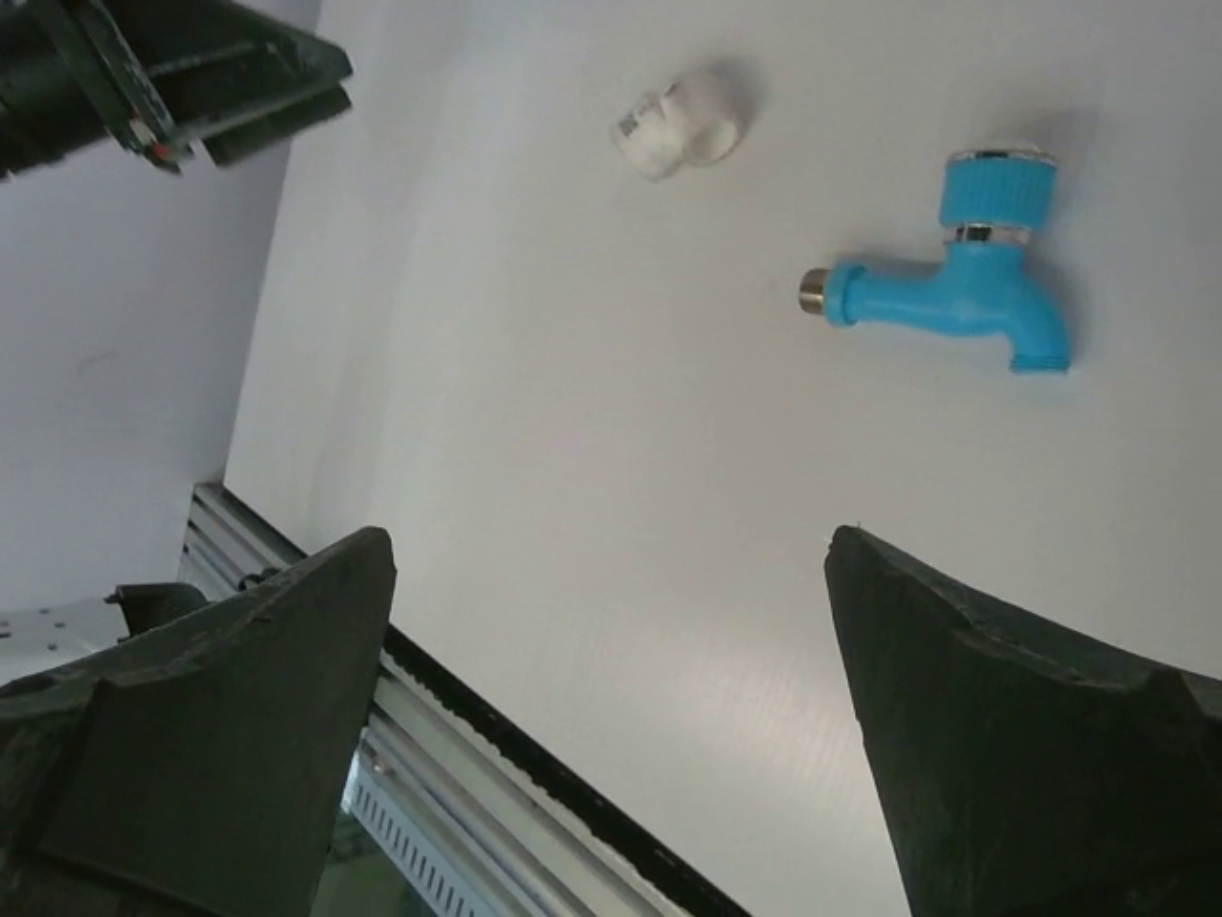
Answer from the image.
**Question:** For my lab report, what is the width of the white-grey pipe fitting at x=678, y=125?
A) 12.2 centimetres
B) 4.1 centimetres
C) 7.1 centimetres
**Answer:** B

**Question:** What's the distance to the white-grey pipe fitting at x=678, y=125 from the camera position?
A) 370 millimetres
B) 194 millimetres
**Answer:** A

